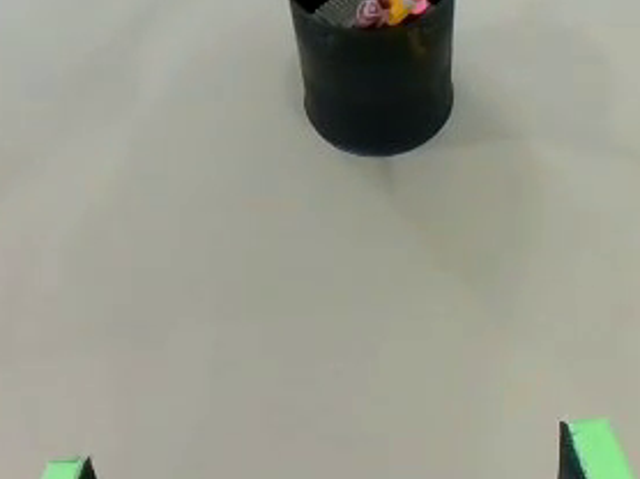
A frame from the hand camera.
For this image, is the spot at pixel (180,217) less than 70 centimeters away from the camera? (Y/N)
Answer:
Y
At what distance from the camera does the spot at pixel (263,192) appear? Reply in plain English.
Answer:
It's about 43.7 centimeters away.
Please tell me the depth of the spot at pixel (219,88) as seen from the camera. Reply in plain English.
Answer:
Estimated at 47.1 centimeters.
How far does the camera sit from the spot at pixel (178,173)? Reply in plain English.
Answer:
44.7 centimeters or so.
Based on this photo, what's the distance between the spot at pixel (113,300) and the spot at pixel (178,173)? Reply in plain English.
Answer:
roughly 7.9 centimeters
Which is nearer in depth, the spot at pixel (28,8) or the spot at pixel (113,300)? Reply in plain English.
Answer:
It looks like the spot at pixel (113,300) is nearer.
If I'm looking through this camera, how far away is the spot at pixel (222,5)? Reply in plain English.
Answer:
50.2 centimeters.
